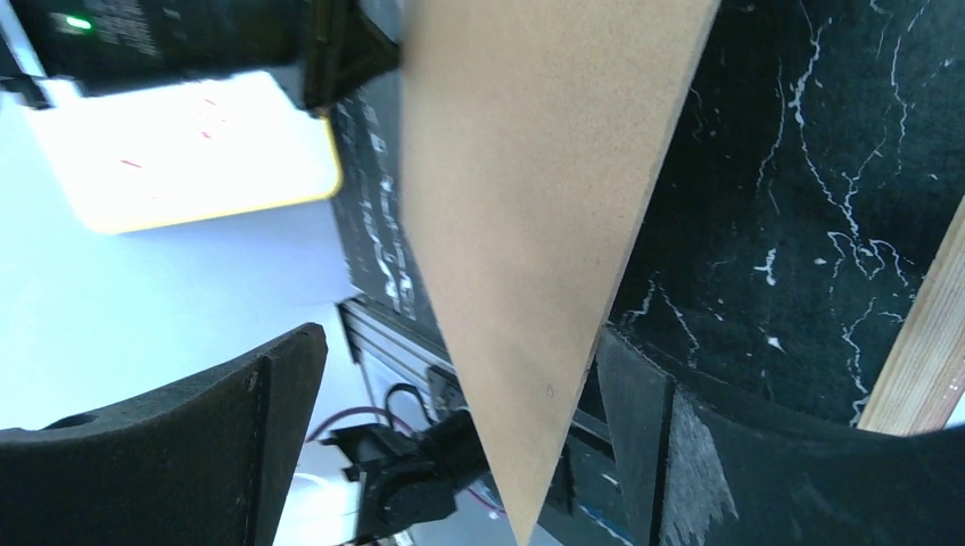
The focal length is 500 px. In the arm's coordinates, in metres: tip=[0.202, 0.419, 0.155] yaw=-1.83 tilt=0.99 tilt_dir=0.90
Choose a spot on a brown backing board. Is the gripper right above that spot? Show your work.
Brown backing board: at (920, 386)
Where the gripper would land: (710, 225)
Gap right in the picture ≈ 0.090 m
Gap up in the picture ≈ -0.020 m
Picture right, in the arm's axes = (cos(yaw), sin(yaw)) = (cos(-1.83), sin(-1.83)) = (-0.256, -0.967)
Picture up, in the arm's axes = (-sin(yaw), cos(yaw)) = (0.967, -0.256)
Move = gap right × picture right + gap up × picture up = 0.090 × (-0.256, -0.967) + (-0.020) × (0.967, -0.256) = (-0.042, -0.082) m
Goal = tip + move = (0.202, 0.419) + (-0.042, -0.082) = (0.160, 0.337) m
Length of the move = √((-0.042)² + (-0.082)²) = 0.092 m
Lined up (within 0.02 m)? 0.092 ≥ 0.02, so no
